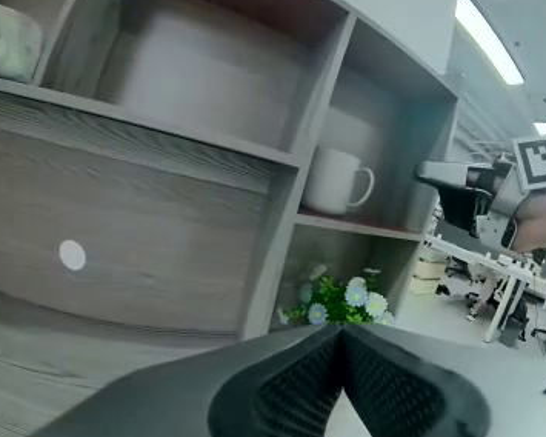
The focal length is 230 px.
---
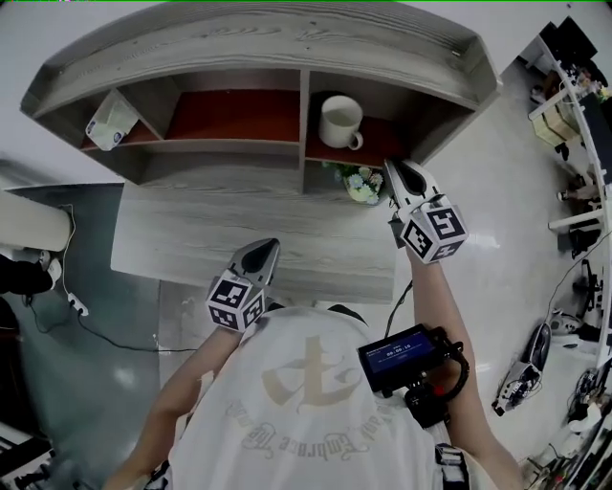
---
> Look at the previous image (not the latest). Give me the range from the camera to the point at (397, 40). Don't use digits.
ten inches
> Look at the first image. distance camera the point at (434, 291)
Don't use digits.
one hundred three inches
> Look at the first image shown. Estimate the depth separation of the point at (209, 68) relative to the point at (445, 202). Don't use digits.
four inches
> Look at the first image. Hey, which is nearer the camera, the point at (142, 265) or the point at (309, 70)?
the point at (309, 70)
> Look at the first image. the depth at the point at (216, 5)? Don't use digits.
twelve inches
